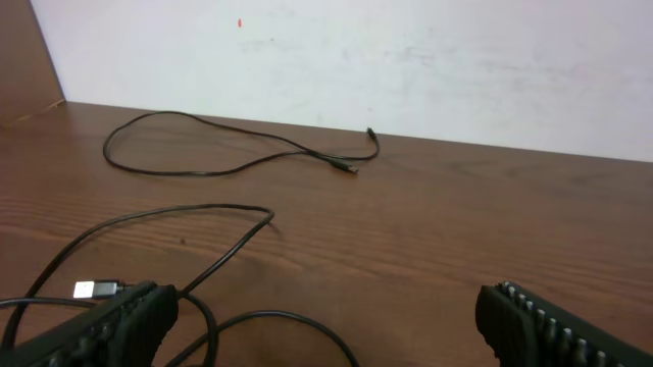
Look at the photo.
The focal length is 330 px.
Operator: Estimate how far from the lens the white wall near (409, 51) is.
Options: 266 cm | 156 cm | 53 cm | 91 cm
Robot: 53 cm
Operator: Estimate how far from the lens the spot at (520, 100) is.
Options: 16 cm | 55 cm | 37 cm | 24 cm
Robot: 55 cm
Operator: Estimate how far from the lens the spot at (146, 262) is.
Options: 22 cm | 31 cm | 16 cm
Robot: 31 cm
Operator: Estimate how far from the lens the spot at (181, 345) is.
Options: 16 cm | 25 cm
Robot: 25 cm
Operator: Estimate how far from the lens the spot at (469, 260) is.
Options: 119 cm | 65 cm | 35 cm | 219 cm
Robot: 35 cm
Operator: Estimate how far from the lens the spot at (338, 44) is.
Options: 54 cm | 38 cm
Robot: 54 cm
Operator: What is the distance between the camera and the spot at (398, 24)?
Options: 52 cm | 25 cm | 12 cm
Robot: 52 cm
